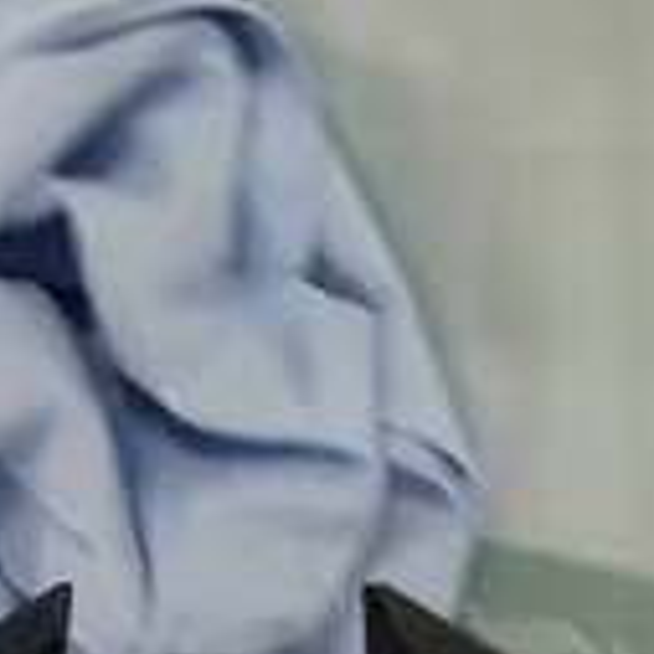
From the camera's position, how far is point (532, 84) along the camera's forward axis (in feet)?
0.786

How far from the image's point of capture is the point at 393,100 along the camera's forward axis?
0.259 m

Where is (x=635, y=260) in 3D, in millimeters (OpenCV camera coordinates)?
(59, -13, 234)

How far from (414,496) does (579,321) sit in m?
0.058

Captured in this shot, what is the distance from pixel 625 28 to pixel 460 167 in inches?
1.70

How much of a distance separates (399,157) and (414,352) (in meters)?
0.043

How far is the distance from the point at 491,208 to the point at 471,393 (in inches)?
1.62

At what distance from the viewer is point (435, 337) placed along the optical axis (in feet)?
0.872

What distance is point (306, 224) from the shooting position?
0.269 metres

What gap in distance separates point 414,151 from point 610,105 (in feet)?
0.146

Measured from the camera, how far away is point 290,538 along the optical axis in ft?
0.895

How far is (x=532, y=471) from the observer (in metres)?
0.258

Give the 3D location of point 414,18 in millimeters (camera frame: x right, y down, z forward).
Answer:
(18, -64, 252)

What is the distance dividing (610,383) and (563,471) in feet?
0.075

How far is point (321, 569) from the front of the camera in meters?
0.275

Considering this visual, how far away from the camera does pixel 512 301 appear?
252 millimetres

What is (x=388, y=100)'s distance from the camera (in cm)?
26.0

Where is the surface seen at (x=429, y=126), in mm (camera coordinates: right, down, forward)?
(21, -42, 255)
